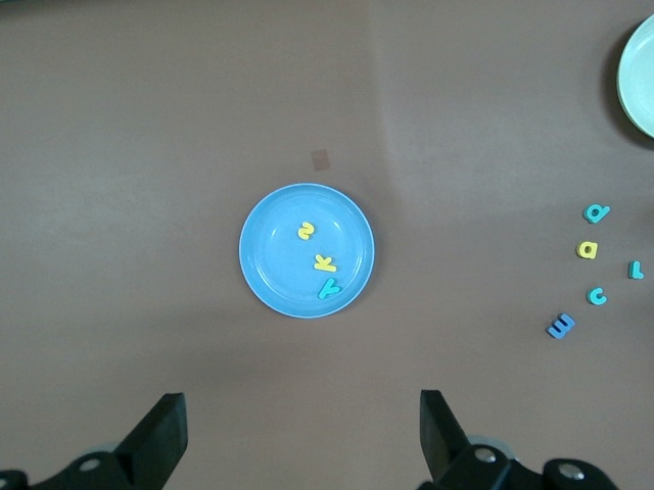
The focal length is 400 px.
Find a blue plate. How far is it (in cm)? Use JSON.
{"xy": [268, 267], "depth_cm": 59.7}
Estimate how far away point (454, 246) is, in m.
0.59
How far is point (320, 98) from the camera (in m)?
0.58
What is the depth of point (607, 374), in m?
0.60
